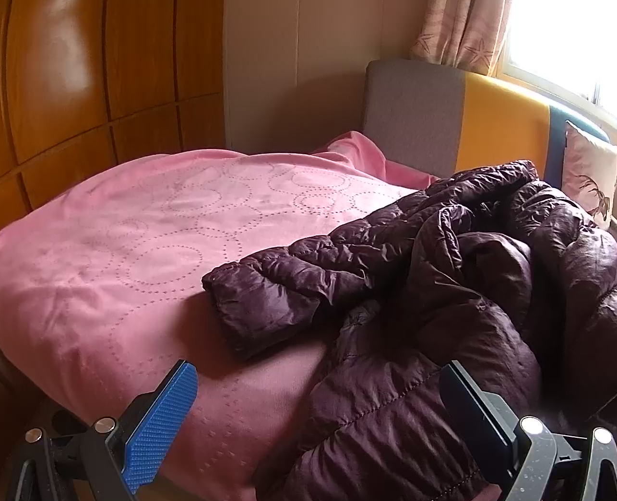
The z-distance from the camera to point (354, 40) is 114.0cm.
Relative to the camera, point (256, 166) sits at a depth of 65.3cm.
Ranking point (422, 143) and point (271, 123) by depth, the farther comes out as point (271, 123).
Between point (201, 271) and point (288, 76), the nearer to the camera turns out to be point (201, 271).
Point (387, 338) has a depth from the camera of 20.4cm.
